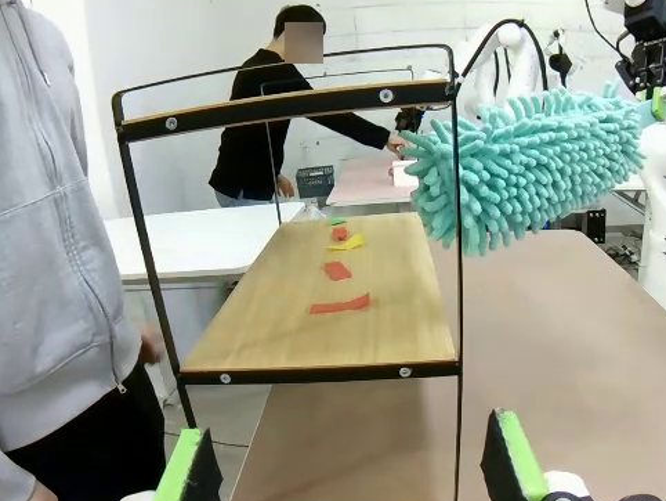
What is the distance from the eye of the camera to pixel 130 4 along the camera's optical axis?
6.375 ft

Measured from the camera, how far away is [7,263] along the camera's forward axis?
42.9 cm

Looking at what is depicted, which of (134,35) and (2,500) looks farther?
(134,35)

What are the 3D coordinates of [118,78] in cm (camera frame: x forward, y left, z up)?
(186.8, 88.1, 73.2)

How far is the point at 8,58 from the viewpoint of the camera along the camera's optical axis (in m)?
0.45

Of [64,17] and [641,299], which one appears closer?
[641,299]

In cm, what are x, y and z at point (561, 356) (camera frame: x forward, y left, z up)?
(58.1, -29.2, -12.9)

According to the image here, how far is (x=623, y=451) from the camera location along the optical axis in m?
0.41

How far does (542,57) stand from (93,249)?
1.76 meters

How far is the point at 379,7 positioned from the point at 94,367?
315.1 cm

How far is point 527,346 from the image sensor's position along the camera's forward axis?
61.7 cm

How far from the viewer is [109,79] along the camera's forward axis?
1.81 m

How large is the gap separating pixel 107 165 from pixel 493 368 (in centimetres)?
168.8

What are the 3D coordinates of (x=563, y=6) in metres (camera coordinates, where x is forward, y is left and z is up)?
(2.930, -1.579, 1.715)

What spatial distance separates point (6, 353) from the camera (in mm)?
422

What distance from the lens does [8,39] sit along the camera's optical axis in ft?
1.50

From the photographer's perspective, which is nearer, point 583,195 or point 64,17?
point 583,195

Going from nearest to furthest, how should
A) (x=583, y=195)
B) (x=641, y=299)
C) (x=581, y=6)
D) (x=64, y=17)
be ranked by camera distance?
(x=583, y=195)
(x=641, y=299)
(x=64, y=17)
(x=581, y=6)

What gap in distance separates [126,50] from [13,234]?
181.5 cm

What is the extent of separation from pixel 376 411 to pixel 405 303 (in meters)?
0.18

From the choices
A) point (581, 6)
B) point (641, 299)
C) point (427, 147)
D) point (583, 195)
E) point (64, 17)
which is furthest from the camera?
point (581, 6)

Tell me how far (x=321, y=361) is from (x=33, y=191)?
36.0 centimetres

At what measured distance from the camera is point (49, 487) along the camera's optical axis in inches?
18.58
